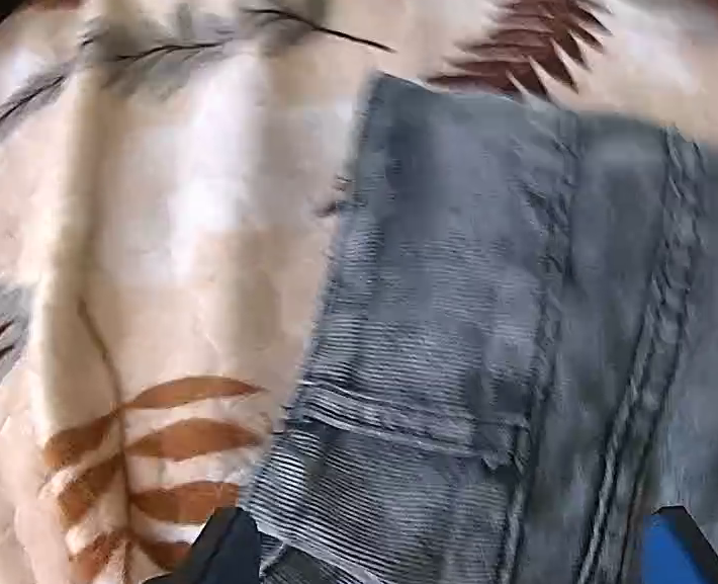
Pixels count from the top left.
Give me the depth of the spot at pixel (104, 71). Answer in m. 0.263
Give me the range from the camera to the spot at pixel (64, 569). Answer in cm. 16.7
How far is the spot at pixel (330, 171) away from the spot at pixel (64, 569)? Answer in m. 0.169
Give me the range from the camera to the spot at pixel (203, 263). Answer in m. 0.208
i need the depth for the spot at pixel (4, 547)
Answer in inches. 6.8
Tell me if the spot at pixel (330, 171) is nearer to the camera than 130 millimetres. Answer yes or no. No
